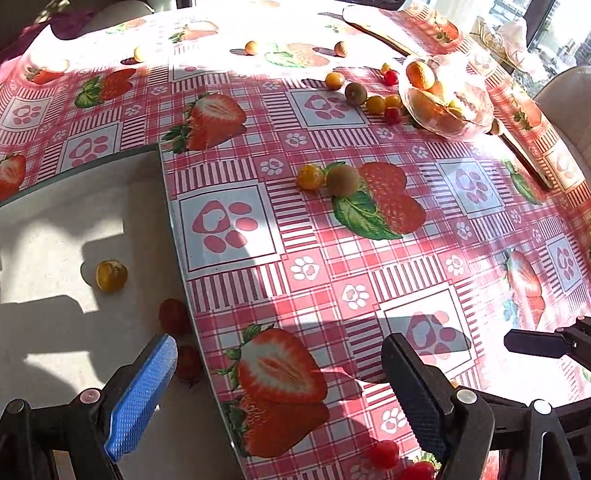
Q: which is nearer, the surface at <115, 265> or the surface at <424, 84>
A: The surface at <115, 265>
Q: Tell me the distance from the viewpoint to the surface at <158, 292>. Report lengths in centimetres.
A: Approx. 18.1 cm
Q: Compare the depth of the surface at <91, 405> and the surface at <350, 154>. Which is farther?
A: The surface at <350, 154>
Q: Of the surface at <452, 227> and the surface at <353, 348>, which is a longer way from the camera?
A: The surface at <452, 227>
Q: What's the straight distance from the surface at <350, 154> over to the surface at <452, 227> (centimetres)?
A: Approx. 11.7 cm
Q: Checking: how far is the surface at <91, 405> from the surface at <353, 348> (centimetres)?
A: Approx. 16.3 cm
